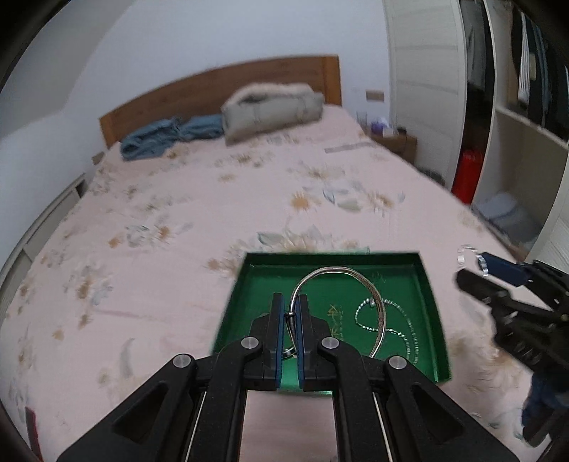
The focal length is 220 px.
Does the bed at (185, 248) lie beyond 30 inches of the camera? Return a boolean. False
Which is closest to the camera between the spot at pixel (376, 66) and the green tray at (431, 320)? The green tray at (431, 320)
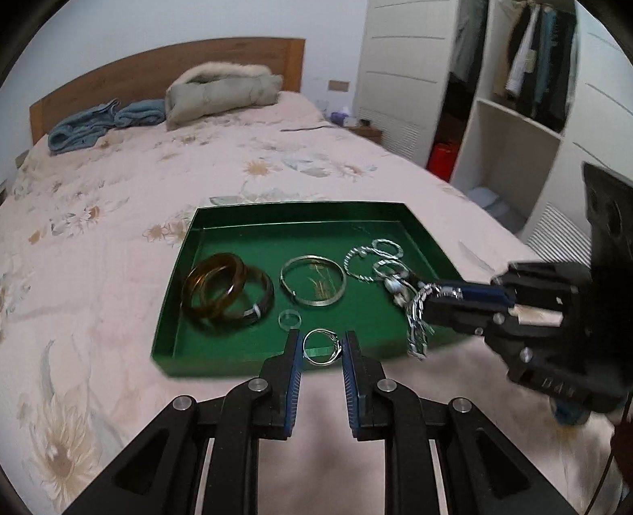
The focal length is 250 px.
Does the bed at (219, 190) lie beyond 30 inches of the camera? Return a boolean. False
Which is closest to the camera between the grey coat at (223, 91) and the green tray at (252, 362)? The green tray
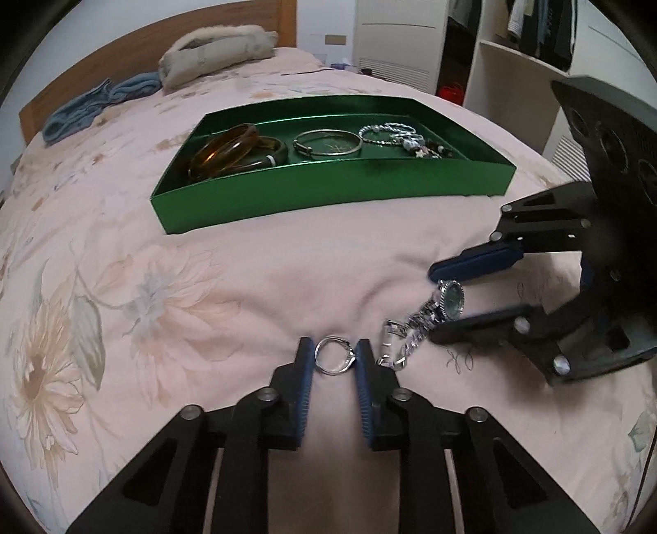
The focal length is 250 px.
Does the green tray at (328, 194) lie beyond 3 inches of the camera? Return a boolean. True
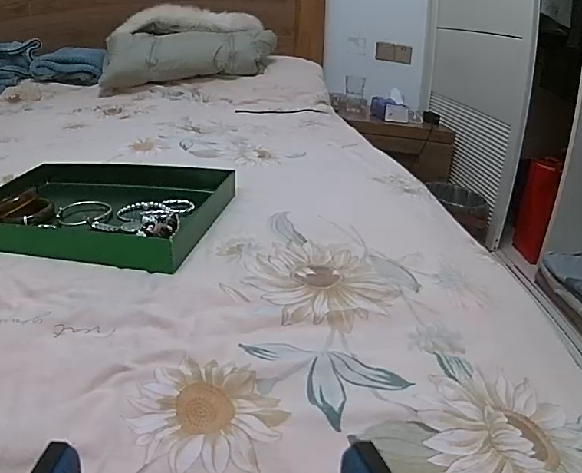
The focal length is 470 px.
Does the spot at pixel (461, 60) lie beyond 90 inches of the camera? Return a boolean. False
